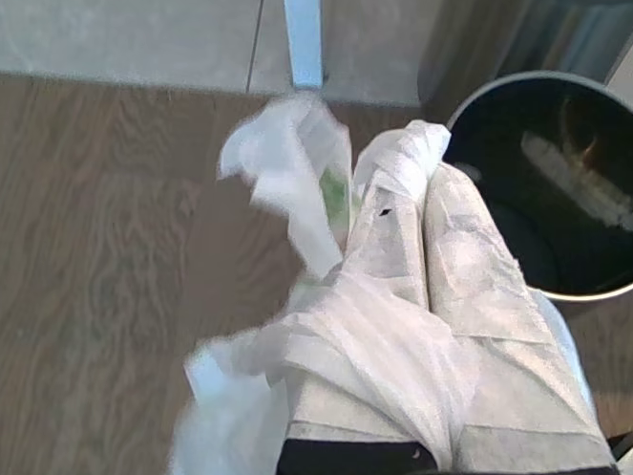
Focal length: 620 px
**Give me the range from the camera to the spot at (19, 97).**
85.8 cm

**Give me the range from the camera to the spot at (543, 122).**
54.9 cm

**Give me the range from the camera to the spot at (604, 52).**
58.7 cm

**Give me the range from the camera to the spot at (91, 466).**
71.1 cm

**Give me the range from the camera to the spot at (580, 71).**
61.2 cm

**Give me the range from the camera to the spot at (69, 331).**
75.6 cm

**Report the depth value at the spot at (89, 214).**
80.1 cm

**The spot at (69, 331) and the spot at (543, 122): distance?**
58.0 cm

